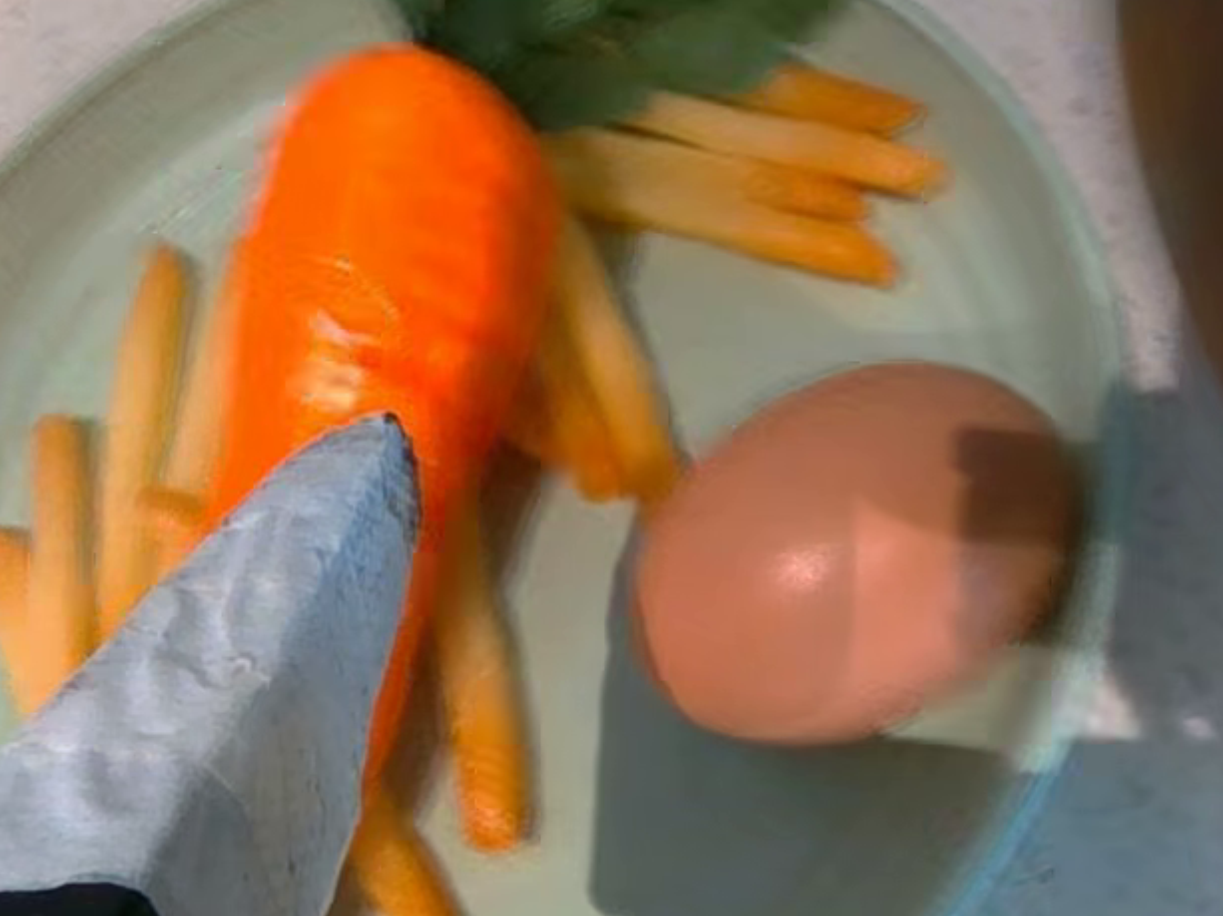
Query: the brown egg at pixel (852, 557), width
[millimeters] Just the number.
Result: 43
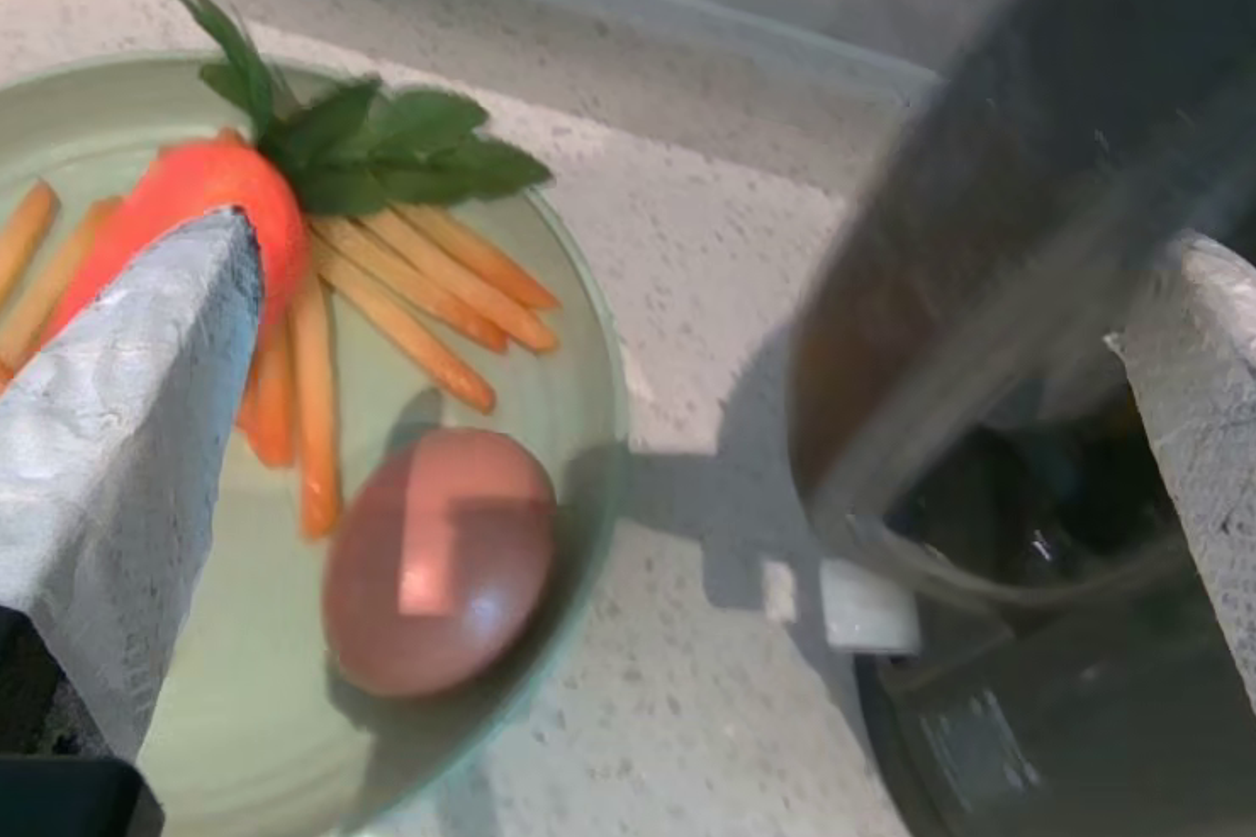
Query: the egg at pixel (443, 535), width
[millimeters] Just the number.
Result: 46
